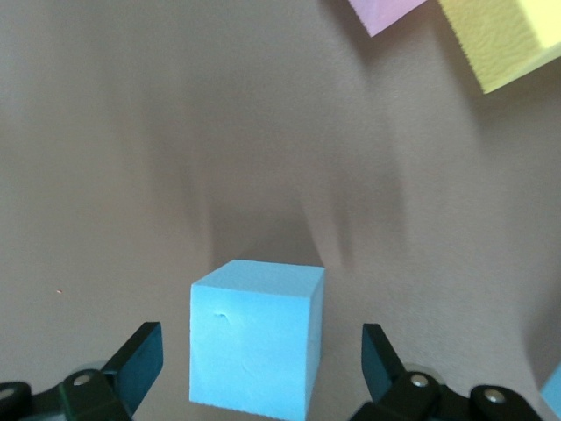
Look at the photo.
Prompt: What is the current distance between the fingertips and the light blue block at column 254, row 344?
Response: Roughly 0.6cm.

